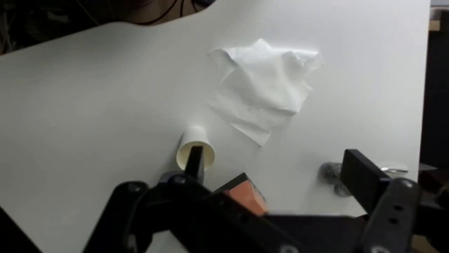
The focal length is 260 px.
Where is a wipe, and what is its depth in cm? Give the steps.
Location: (259, 96)
Edge pixels: (217, 49), (300, 107)
Size in pixels = √((300 − 217)² + (107 − 49)²) = 101 px
True size ≈ 26.1 cm
Distance from the camera = focal length × true size ÷ size in pixels = 260 × 26.1 ÷ 101 = 67.2 cm
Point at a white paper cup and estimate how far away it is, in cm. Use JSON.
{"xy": [194, 138], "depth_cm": 58.2}
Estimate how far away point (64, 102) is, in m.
0.59
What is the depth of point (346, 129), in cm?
74.6
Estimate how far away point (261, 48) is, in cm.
60.4
